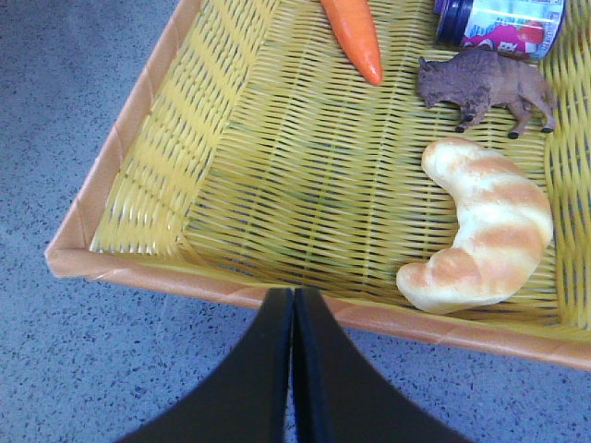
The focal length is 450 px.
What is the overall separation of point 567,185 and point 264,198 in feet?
0.613

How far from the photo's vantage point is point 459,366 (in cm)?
24.9

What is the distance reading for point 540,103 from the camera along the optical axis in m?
0.305

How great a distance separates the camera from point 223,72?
30.8 cm

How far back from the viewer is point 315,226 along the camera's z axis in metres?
0.282

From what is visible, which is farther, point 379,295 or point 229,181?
point 229,181

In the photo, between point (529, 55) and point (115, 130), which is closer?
point (115, 130)

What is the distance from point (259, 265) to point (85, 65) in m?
0.226

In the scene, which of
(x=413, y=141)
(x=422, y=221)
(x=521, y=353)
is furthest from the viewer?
(x=413, y=141)

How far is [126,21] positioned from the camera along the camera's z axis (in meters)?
0.387

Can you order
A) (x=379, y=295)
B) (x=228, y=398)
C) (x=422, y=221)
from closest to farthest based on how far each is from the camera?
(x=228, y=398) → (x=379, y=295) → (x=422, y=221)

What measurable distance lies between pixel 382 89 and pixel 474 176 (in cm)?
10.6

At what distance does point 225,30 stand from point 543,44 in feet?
0.715

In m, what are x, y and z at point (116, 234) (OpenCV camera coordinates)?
(-0.085, 0.012, 0.221)

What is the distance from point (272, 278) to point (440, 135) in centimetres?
15.4

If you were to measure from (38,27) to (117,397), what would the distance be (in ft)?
1.020

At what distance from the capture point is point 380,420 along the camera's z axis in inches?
2.43

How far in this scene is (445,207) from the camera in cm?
28.8

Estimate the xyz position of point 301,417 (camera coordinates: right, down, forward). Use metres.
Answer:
(0.002, 0.039, 0.087)

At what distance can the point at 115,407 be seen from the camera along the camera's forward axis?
0.243 m

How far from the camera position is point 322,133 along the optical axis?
315mm

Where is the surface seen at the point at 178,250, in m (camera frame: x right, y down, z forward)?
(-0.067, 0.023, 0.268)

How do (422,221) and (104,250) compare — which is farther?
(422,221)
